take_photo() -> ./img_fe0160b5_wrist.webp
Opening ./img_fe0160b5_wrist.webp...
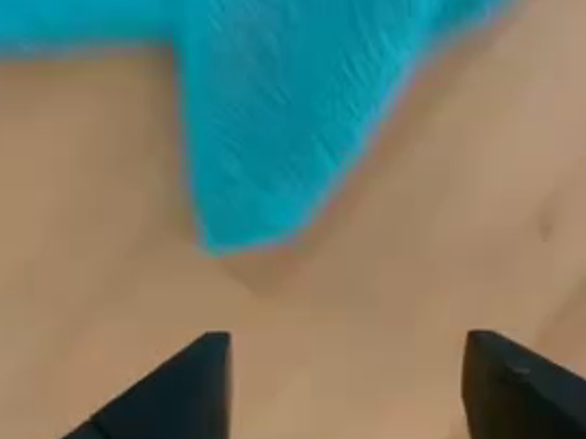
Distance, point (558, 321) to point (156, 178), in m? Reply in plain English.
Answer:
The estimated distance from point (156, 178) to point (558, 321) is 0.16 metres.
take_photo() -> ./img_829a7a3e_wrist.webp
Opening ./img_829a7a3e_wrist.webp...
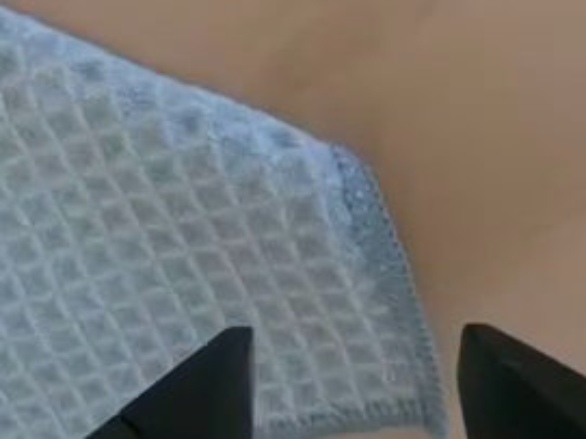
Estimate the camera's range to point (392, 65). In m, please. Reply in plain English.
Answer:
The scene depth at point (392, 65) is 0.13 metres.
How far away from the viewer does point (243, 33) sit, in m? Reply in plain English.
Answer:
Relative to the camera, point (243, 33) sits at a depth of 0.13 metres.
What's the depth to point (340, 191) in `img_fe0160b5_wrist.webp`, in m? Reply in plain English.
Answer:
Looking through the camera, point (340, 191) in `img_fe0160b5_wrist.webp` is about 0.22 metres away.
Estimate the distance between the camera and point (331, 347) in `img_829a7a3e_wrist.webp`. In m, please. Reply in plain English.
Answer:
Point (331, 347) in `img_829a7a3e_wrist.webp` has a depth from the camera of 0.14 metres.
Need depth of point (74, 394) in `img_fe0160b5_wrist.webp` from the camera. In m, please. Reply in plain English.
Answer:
From the lens, point (74, 394) in `img_fe0160b5_wrist.webp` is about 0.20 metres away.
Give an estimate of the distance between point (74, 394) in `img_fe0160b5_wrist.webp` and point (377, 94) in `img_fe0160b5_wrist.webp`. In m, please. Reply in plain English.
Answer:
In the real scene, point (74, 394) in `img_fe0160b5_wrist.webp` and point (377, 94) in `img_fe0160b5_wrist.webp` are separated by 0.12 metres, point to point.
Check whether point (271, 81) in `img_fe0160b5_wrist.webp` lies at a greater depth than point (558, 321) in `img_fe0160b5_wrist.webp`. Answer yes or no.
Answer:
No.
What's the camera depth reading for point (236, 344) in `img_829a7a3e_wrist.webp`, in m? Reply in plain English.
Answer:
Point (236, 344) in `img_829a7a3e_wrist.webp` lies at roughly 0.10 metres from the camera.
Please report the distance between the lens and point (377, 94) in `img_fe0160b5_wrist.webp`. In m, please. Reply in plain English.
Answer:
Seen from the camera, point (377, 94) in `img_fe0160b5_wrist.webp` lies at a depth of 0.20 metres.
